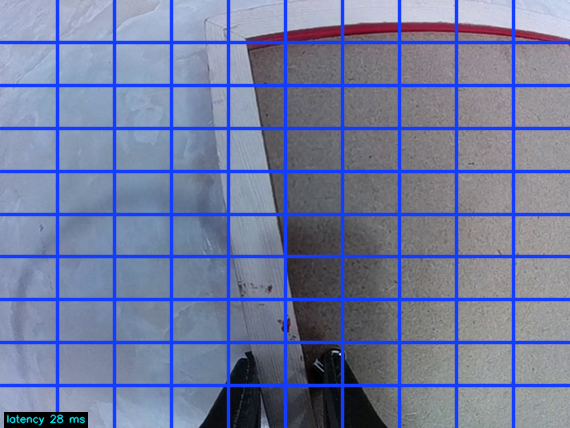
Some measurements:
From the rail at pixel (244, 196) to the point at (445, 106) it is 8.4 cm.
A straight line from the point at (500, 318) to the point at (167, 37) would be 18.9 cm long.
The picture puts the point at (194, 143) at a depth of 12.0 cm.
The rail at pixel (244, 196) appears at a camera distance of 10.6 cm.
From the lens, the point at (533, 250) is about 9.8 cm away.
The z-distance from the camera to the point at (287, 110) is 11.3 cm.
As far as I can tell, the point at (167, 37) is 12.6 cm from the camera.
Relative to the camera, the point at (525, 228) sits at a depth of 9.9 cm.
